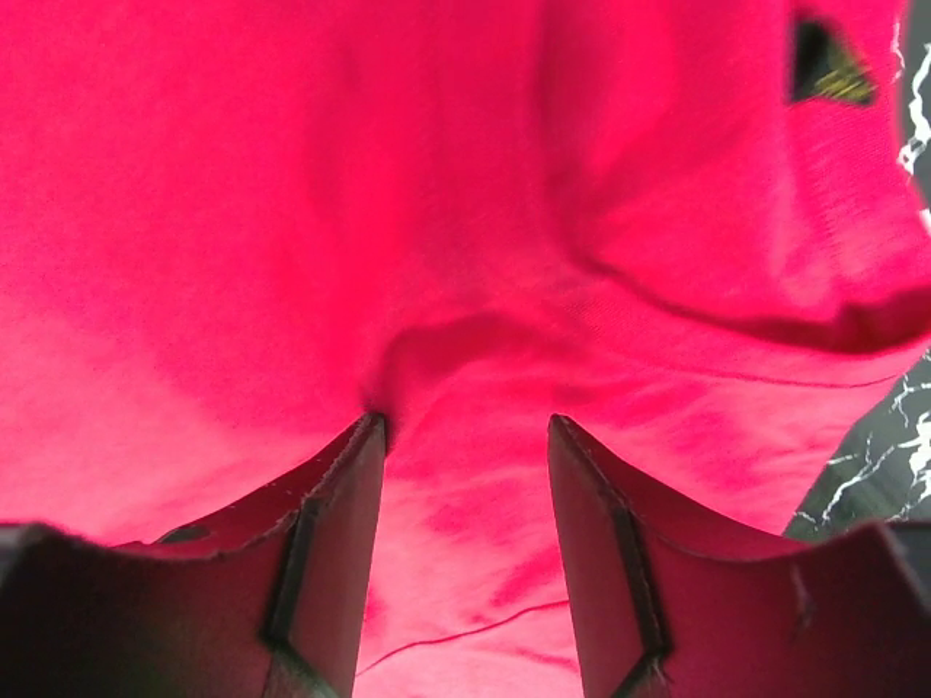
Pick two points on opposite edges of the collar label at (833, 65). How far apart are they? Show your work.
True size ≈ 1.3 cm
Edge pixels: (832, 99), (835, 30)
Apparent size = sqrt((835 - 832)^2 + (99 - 30)^2) = 69 px
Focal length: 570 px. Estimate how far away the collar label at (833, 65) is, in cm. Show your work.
Distance = focal length * true size / apparent size = 570 * 1.3 / 69 = 10.7 cm
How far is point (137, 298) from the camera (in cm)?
12.3
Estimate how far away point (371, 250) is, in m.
0.126
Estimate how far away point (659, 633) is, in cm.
6.5
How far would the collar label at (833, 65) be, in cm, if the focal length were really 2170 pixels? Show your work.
Distance = focal length * true size / apparent size = 2170 * 1.3 / 69 = 40.9 cm
